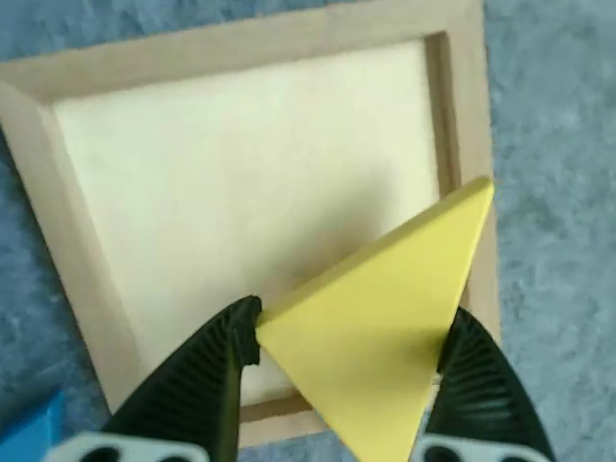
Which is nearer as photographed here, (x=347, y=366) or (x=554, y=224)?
(x=347, y=366)

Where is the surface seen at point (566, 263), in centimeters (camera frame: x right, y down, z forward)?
(8.2, 1.1, 14.4)

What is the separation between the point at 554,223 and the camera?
0.140m

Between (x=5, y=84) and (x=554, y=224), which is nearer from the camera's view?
(x=5, y=84)

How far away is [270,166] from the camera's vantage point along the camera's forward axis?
122 millimetres

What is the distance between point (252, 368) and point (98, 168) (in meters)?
0.075

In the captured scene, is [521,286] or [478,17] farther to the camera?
[521,286]

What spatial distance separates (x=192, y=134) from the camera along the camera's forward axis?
118 mm

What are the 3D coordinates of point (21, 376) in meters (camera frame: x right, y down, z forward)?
(-0.091, 0.045, 0.133)

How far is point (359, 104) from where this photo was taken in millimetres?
120

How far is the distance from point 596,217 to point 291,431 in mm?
120

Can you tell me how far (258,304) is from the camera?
0.382 ft

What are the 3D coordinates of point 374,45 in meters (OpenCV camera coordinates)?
(0.015, -0.048, 0.113)

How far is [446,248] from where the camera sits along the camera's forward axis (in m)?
0.099

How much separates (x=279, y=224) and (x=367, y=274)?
1.43 inches

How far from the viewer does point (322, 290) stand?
4.08 inches

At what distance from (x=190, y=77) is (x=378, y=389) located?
9.4 cm

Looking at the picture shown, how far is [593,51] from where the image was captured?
126mm

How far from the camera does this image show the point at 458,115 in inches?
4.65

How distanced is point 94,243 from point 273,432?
80 mm

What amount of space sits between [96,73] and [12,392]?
0.330 feet
